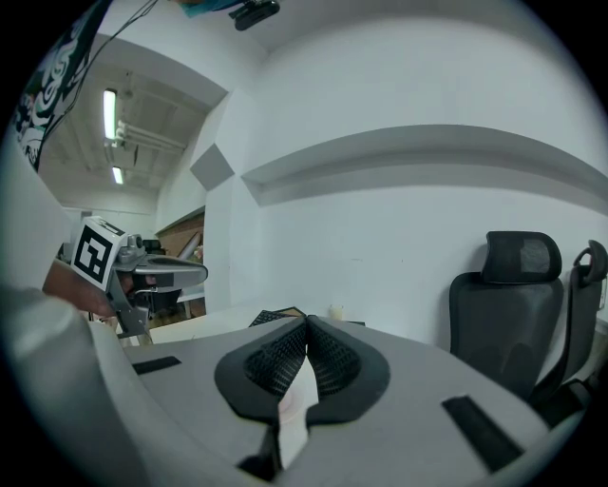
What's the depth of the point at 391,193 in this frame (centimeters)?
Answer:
approximately 51.3 centimeters
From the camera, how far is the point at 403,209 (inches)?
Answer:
approximately 19.4 inches
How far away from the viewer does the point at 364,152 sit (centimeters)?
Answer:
approximately 53.2 centimeters
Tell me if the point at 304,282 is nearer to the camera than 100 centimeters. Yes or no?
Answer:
yes
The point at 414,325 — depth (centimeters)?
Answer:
approximately 45.0 centimeters
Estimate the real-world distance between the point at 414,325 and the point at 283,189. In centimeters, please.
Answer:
approximately 92.2 centimeters
